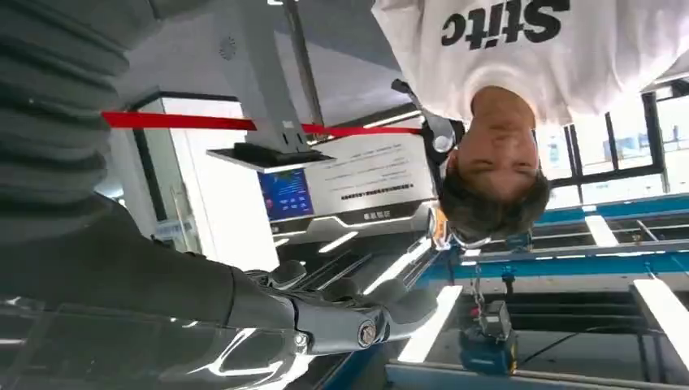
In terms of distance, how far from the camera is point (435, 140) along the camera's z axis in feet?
5.81
